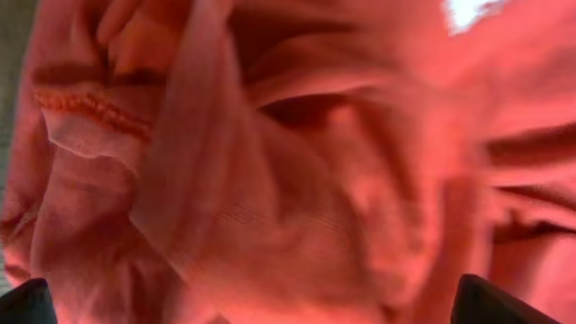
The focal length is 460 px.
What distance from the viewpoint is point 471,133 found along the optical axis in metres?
0.16

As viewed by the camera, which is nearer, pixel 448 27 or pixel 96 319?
pixel 96 319

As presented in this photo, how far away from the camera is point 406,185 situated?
0.13 metres

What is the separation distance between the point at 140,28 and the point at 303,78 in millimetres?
44

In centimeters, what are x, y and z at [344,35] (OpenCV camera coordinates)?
(1.6, -3.6, 13.1)

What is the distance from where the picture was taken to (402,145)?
12.8cm

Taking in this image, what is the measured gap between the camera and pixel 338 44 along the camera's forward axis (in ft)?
0.42

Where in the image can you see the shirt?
(230, 166)

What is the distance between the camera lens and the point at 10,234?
129 mm

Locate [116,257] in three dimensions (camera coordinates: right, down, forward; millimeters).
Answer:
(-43, 24, 112)

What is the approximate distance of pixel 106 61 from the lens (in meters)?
0.12

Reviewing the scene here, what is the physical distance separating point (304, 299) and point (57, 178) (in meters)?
0.07

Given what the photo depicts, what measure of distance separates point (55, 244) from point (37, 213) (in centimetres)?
1.6

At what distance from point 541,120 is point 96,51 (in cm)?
15.4

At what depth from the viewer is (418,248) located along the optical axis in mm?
132

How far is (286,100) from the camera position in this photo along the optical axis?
0.12m

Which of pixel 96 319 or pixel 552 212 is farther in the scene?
pixel 552 212

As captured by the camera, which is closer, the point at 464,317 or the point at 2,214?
the point at 464,317
